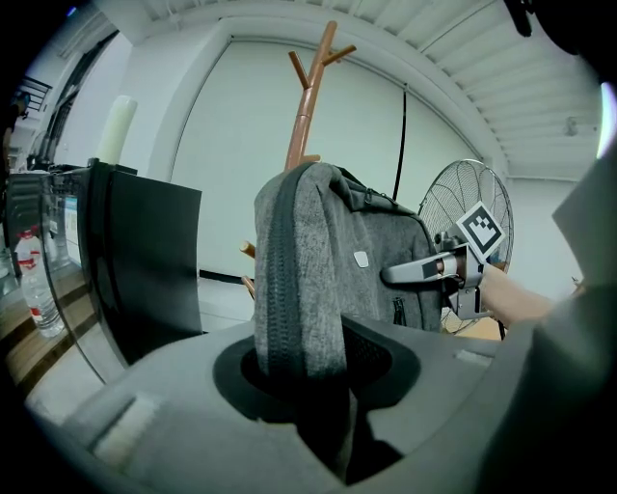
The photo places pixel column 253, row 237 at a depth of 97cm.
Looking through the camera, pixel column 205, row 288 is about 92cm away.
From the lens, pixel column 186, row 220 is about 37cm away.
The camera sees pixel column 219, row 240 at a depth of 93cm.
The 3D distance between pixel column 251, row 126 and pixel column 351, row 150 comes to 74cm.
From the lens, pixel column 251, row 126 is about 80cm away.
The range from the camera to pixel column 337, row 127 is 90cm.
